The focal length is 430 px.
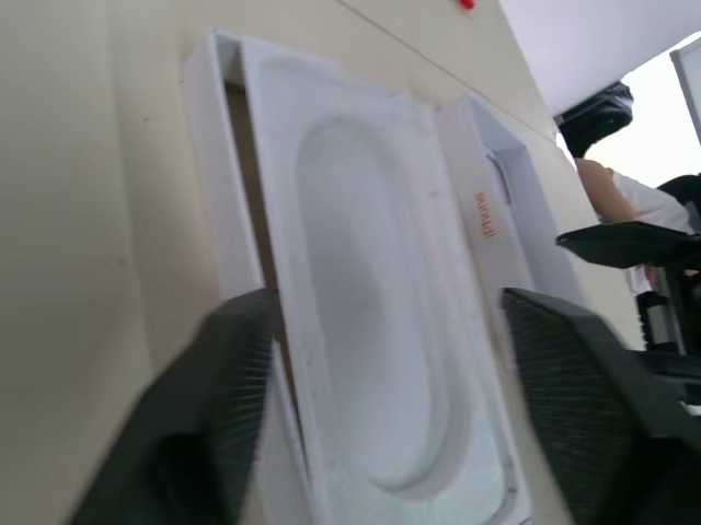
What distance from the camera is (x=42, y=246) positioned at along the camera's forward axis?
0.308 feet

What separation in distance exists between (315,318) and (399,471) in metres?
0.064

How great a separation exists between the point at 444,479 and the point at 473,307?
0.212 ft

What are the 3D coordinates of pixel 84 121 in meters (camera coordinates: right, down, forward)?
(-0.069, -0.037, 0.112)

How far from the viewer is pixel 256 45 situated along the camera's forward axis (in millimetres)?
138

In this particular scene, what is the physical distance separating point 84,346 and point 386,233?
113mm

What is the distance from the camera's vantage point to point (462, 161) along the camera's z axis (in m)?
0.276

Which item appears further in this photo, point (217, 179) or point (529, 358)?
point (217, 179)

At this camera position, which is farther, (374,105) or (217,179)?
(374,105)

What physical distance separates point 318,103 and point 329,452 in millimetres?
113

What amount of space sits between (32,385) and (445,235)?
0.472 feet

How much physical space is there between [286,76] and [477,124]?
19.7 centimetres

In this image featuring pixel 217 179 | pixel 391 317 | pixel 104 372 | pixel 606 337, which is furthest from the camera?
pixel 391 317

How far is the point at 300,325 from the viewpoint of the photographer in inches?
4.38

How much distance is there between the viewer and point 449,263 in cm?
17.6

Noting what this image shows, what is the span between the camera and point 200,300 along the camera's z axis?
0.381 ft

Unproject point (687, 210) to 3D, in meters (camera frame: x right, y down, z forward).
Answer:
(0.861, -0.138, 1.087)

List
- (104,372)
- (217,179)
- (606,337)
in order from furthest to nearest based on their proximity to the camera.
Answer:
(217,179) > (104,372) > (606,337)

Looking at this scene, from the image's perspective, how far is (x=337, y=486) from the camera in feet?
0.331

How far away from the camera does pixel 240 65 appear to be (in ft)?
0.474

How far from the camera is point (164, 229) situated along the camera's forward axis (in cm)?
11.7

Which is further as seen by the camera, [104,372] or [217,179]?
[217,179]

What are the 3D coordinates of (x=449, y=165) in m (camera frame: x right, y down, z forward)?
(0.064, -0.064, 0.279)
